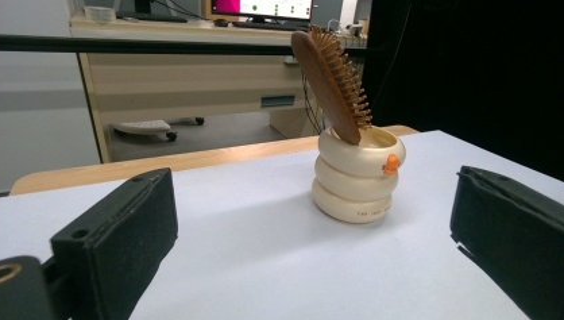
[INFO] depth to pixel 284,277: 27.4 cm
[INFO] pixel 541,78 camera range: 111.2 cm
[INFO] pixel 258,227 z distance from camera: 33.5 cm
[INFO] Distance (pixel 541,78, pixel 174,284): 144.7 cm
